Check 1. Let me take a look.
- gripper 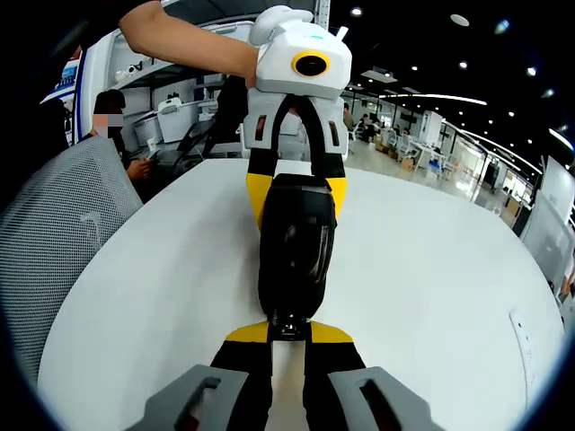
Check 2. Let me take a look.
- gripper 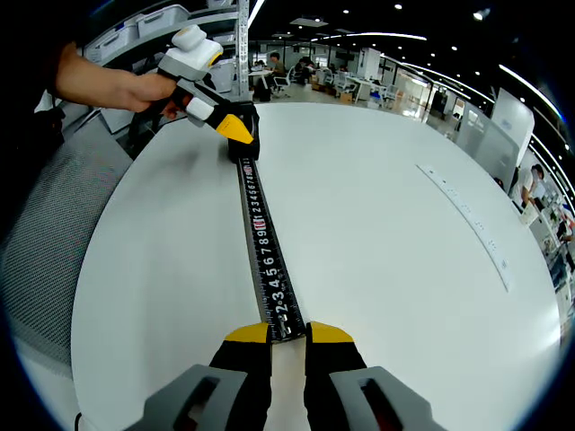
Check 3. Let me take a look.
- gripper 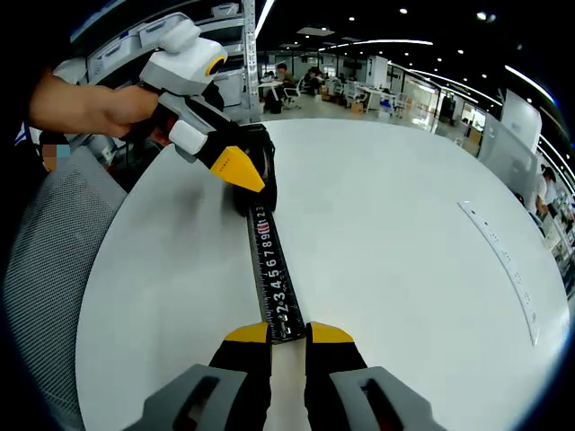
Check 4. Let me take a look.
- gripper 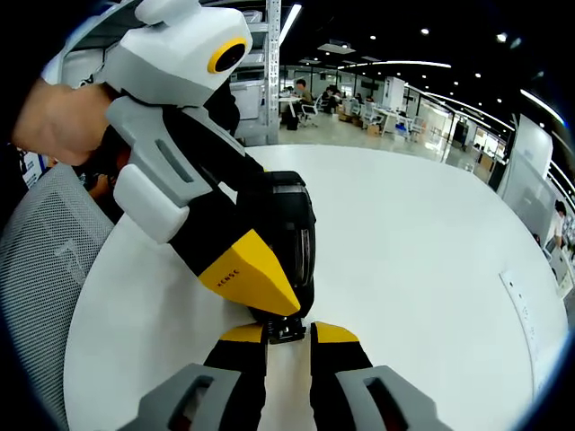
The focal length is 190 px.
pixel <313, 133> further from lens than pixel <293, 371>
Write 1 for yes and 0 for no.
1

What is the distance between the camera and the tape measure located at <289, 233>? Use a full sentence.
The distance from the camera to the tape measure located at <289, 233> is 0.095m.

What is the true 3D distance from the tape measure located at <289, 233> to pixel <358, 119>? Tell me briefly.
The tape measure located at <289, 233> and pixel <358, 119> are 5.021m apart.

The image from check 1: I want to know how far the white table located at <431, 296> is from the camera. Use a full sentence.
The camera is separated from the white table located at <431, 296> by 0.149m.

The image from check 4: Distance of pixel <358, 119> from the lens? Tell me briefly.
The camera is separated from pixel <358, 119> by 3.943m.

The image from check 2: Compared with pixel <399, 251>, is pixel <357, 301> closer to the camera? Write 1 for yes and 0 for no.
1

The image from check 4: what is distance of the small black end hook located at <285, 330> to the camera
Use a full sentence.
The camera sees the small black end hook located at <285, 330> at a depth of 0.112m.

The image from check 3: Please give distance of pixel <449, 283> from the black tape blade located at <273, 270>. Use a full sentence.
Measured in 3D, the distance from pixel <449, 283> to the black tape blade located at <273, 270> is 0.177m.

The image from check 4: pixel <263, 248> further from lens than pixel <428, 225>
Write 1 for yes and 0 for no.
0

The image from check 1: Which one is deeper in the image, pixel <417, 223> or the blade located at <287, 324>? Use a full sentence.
Between pixel <417, 223> and the blade located at <287, 324>, the one that lies farther from the camera is pixel <417, 223>.

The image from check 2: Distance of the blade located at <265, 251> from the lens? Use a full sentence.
From the look of it, the blade located at <265, 251> is 0.152m from the camera.

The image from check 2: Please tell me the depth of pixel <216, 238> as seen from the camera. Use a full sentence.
From the look of it, pixel <216, 238> is 0.172m from the camera.

